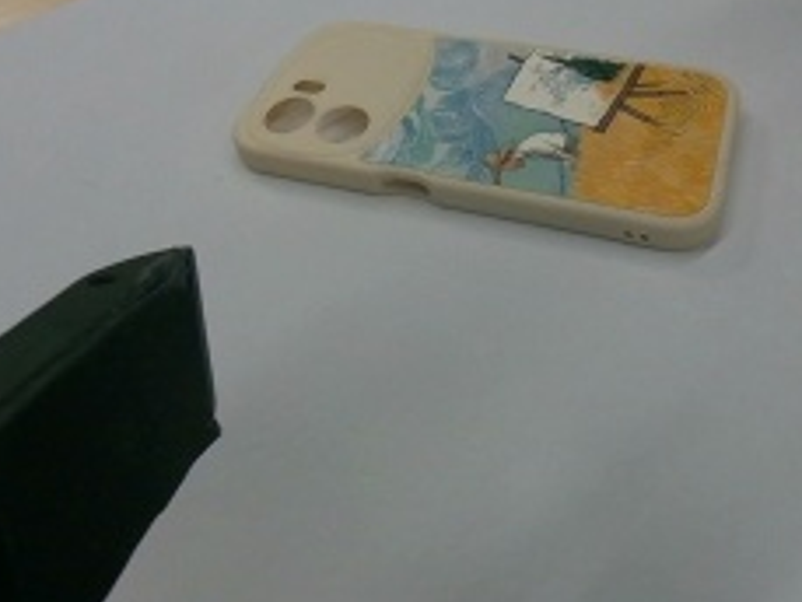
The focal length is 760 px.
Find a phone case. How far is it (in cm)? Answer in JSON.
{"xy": [530, 134], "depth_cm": 25.5}
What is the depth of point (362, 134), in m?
0.260
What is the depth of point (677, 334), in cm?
21.1
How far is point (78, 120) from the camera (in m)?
0.287
